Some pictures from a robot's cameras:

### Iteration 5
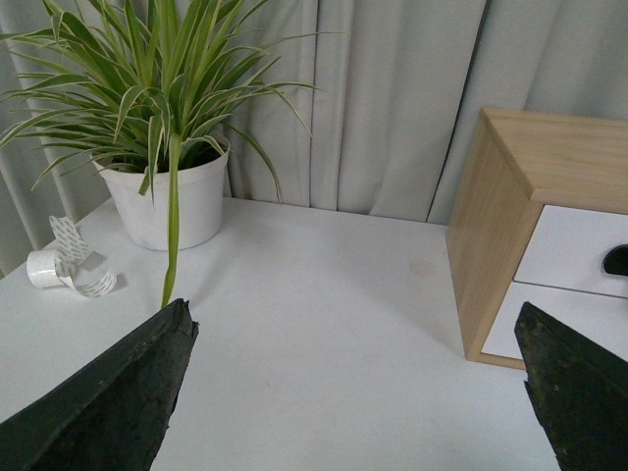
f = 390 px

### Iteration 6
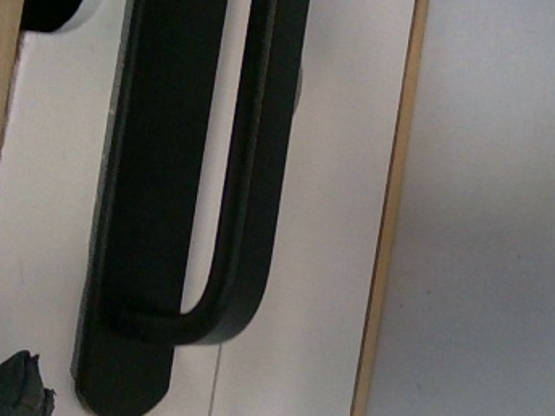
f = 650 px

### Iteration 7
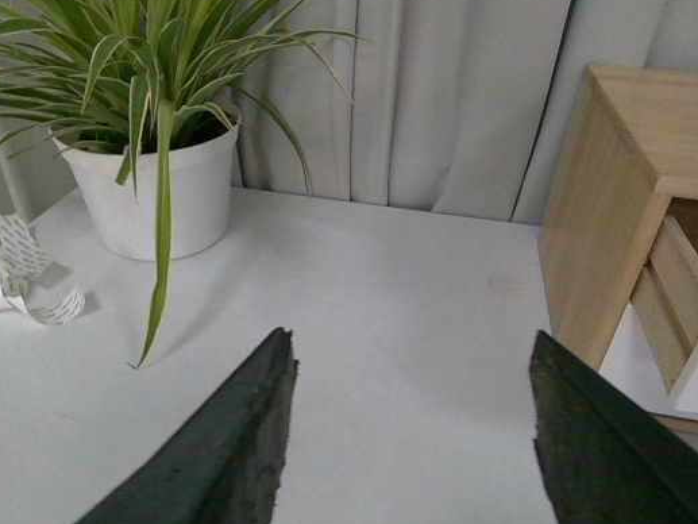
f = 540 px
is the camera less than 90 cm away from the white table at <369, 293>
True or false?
true
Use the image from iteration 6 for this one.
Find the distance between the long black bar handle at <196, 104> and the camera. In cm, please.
15.4
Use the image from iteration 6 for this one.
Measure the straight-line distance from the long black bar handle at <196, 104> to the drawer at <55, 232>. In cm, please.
4.6
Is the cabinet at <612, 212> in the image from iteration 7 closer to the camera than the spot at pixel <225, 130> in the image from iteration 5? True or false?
true
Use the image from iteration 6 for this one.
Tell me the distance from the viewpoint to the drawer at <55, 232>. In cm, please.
13.1
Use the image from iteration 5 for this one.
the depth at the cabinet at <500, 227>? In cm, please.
37.8
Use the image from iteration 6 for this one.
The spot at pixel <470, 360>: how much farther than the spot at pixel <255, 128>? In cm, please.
13.3
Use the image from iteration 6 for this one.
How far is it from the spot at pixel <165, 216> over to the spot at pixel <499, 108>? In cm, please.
18.1
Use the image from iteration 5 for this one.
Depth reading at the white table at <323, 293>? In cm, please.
51.7
